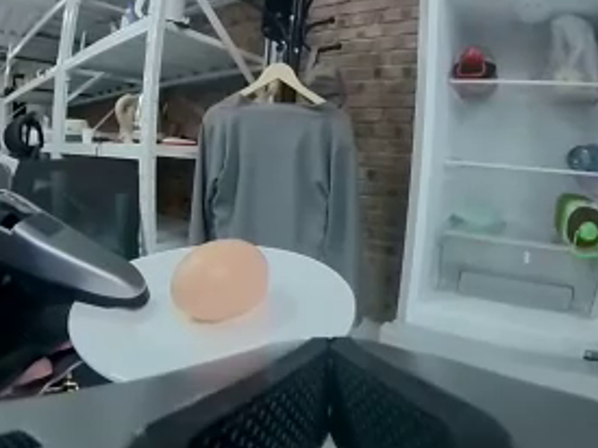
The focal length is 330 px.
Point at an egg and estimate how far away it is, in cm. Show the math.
Position in the image: (222, 281)
Edges: (172, 281), (266, 281)
Span in the image = 266 − 172 = 94 px
Physical span ≈ 5.0 cm
Distance from the camera = focal length × physical span ÷ span in the image = 330 × 5.0 ÷ 94 = 17.6 cm
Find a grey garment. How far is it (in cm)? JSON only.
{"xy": [275, 168], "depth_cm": 91.8}
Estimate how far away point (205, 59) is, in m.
1.459
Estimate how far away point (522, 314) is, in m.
0.650
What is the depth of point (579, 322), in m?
0.593
